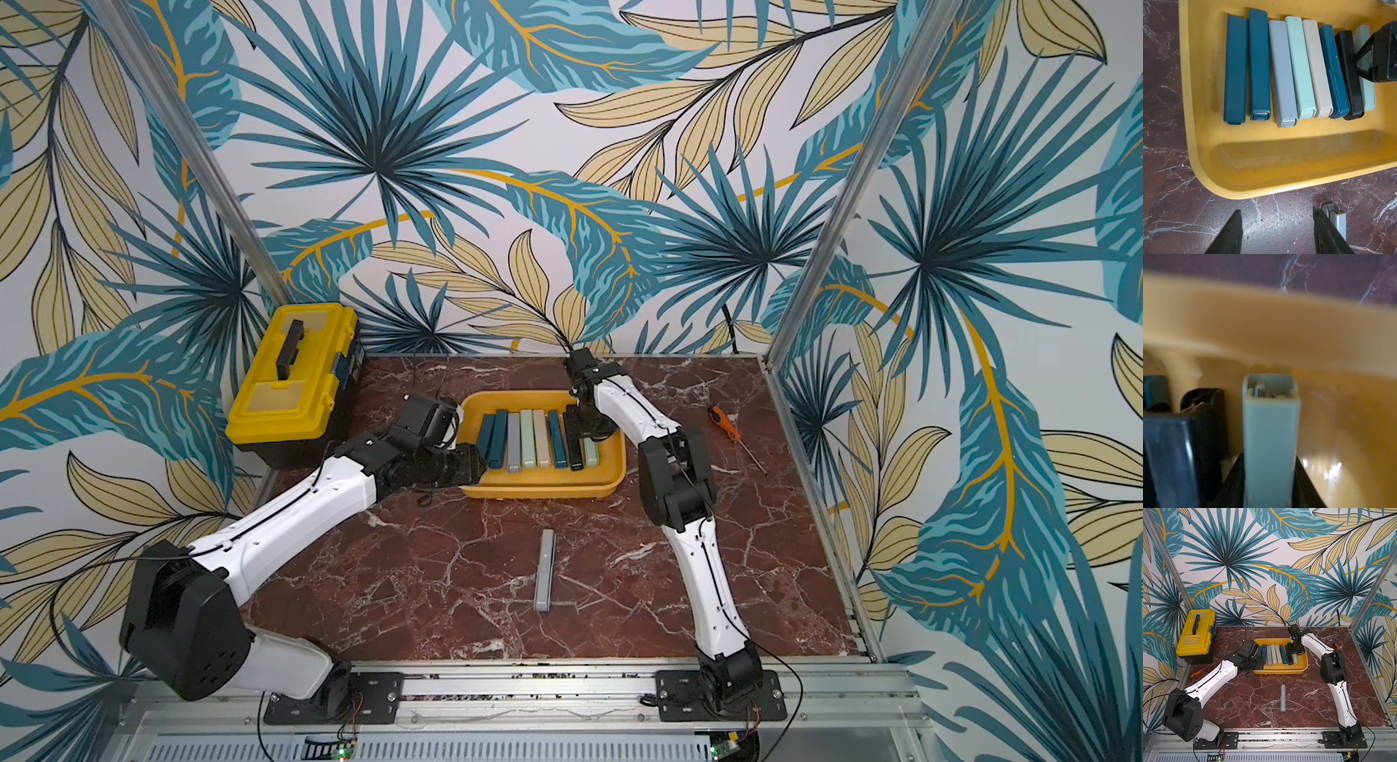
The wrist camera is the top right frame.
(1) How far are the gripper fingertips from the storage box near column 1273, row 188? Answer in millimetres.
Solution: That's about 67 millimetres.
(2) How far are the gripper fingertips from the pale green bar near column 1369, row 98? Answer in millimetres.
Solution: That's about 249 millimetres.
